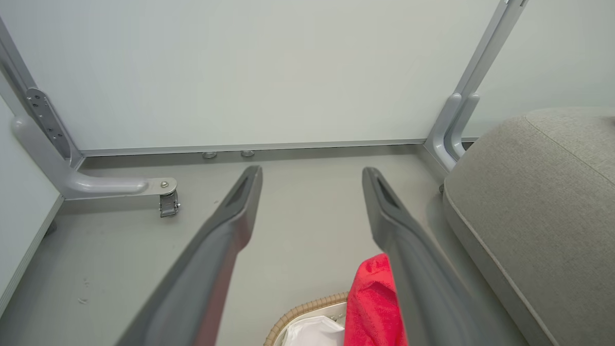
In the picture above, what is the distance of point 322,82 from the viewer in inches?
22.36

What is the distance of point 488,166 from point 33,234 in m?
0.801

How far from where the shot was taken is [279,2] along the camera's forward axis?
0.435m

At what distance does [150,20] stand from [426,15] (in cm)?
53.6

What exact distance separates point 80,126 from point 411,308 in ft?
2.279

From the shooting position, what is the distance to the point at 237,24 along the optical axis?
1.463ft

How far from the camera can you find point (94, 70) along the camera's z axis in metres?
0.446

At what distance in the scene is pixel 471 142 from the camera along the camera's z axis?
33.52 inches

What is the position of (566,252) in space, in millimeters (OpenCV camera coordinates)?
(366, 112, 346)

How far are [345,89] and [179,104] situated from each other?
0.376 m

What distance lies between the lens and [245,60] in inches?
19.56

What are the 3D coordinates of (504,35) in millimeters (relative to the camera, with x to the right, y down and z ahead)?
(482, -336, 586)

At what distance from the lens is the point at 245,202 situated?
0.084 m

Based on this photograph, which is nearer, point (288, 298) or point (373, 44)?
point (288, 298)

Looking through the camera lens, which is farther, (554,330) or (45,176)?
(45,176)

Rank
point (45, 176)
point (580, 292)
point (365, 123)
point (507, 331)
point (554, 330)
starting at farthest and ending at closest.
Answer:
point (365, 123) → point (507, 331) → point (45, 176) → point (554, 330) → point (580, 292)

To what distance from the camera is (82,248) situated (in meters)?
0.488

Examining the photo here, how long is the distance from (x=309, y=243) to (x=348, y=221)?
0.116 meters

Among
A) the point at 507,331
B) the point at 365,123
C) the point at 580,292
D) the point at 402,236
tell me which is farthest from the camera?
the point at 365,123

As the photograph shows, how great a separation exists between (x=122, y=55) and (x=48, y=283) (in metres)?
0.438

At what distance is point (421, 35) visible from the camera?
537 mm

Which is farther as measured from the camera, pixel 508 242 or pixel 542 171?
pixel 508 242

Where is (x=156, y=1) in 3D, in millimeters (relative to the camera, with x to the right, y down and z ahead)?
(-251, -286, 392)
